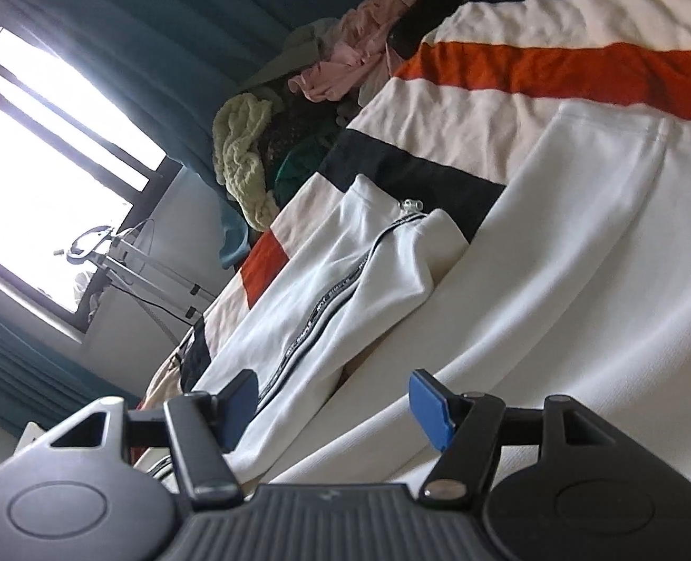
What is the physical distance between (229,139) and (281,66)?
34.0cm

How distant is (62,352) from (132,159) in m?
1.03

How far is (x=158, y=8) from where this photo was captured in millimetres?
1227

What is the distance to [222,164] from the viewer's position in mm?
1416

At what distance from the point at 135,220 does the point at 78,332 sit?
0.66 metres

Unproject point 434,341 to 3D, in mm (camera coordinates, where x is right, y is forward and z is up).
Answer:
(61, 261, -41)

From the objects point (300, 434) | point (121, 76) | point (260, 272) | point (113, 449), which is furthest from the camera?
point (121, 76)

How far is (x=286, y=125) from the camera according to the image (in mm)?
1228

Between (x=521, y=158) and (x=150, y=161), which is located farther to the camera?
(x=150, y=161)

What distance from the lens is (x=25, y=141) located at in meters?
1.36

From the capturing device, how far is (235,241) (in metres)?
1.50

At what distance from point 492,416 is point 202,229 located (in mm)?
1730

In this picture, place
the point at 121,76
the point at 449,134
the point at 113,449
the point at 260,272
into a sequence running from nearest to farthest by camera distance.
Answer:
the point at 113,449
the point at 449,134
the point at 260,272
the point at 121,76

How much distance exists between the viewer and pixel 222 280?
172.6 cm

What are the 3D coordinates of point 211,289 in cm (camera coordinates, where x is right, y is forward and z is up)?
(-61.1, 171.9, -3.9)

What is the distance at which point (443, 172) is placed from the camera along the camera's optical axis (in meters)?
0.39

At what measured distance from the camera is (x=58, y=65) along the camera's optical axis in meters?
1.27

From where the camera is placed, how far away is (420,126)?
0.47 meters

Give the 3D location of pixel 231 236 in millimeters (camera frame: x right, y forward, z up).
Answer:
(-457, 1523, 177)

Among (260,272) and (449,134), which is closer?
(449,134)

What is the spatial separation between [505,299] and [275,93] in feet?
4.40

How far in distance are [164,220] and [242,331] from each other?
134.7cm

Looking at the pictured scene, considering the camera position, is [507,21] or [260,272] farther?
[260,272]
